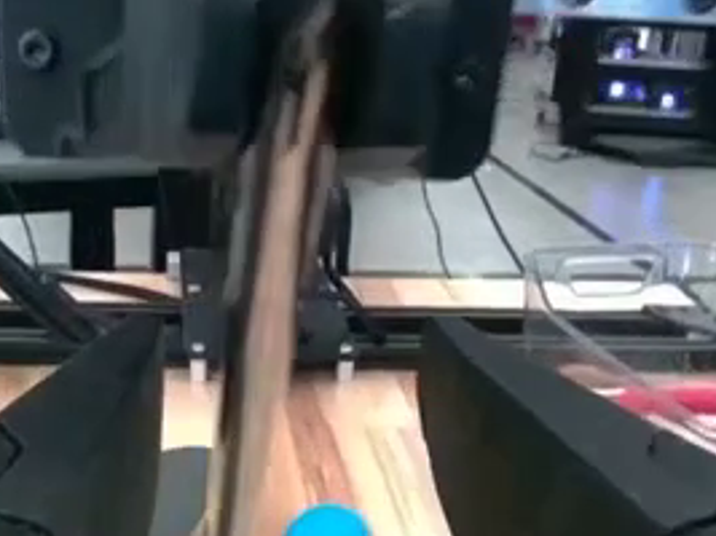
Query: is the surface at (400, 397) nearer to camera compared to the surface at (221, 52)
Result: Nope.
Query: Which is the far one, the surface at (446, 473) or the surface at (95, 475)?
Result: The surface at (446, 473).
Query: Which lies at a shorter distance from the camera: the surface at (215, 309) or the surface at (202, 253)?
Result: The surface at (215, 309).
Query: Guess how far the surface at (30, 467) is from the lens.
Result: 2.6 in.
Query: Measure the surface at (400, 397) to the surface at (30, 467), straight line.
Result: 22.7 in.
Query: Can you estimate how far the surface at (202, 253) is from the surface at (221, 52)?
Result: 28.5 in.
